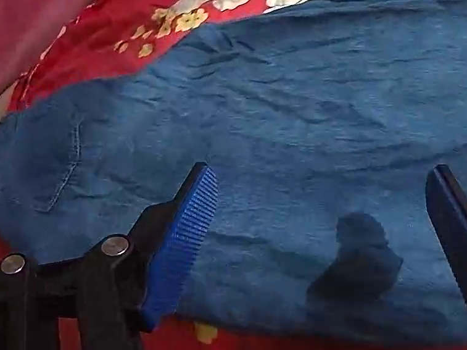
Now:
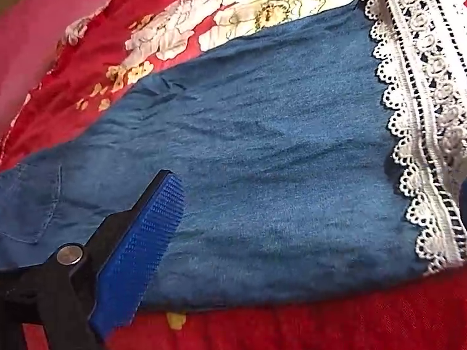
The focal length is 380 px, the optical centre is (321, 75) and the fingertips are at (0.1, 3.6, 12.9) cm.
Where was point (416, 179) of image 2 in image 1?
out of view
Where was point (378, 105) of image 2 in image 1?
out of view
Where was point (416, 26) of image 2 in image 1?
out of view
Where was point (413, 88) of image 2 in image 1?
out of view
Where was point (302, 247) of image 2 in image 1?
[402, 283]
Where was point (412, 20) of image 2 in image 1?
out of view
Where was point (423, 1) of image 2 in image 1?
out of view
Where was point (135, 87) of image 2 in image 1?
[188, 38]
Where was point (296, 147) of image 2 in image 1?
[399, 145]
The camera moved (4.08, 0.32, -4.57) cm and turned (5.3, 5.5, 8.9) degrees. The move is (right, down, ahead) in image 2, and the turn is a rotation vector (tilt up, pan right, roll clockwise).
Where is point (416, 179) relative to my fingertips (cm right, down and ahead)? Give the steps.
Same point in image 1: out of view, so can't triangulate
Estimated depth ≈ 18.0 cm
Right of the camera ≈ 4.7 cm
Down from the camera ≈ 5.2 cm
Offset = (right, down, depth) − fingertips = (4.7, 5.2, 18.0) − (0.1, 3.6, 12.9) = (4.6, 1.6, 5.1) cm
Between the fingers? no
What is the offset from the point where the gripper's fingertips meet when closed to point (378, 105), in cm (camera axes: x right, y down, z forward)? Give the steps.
Same point in image 1: out of view, so can't triangulate
Estimated depth ≈ 22.2 cm
Right of the camera = (x − centre x) × depth ÷ focal length = (378 − 321) × 22.2 ÷ 380 = 3.3 cm
Down from the camera = (y − centre y) × depth ÷ focal length = (105 − 75) × 22.2 ÷ 380 = 1.8 cm
Offset = (right, down, depth) − fingertips = (3.3, 1.8, 22.2) − (0.1, 3.6, 12.9) = (3.2, -1.8, 9.3) cm
Between the fingers? no
